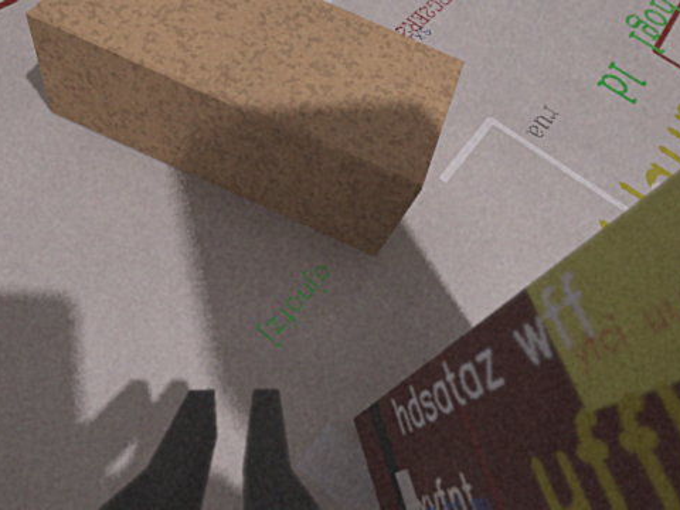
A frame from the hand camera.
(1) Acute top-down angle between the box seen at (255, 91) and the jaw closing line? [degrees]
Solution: 22°
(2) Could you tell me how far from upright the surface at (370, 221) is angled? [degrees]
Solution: 0°
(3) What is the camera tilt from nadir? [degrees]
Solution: 34°
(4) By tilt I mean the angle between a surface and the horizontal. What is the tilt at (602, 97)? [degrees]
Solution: 0°
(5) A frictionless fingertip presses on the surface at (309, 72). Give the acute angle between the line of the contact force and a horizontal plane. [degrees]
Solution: 90°
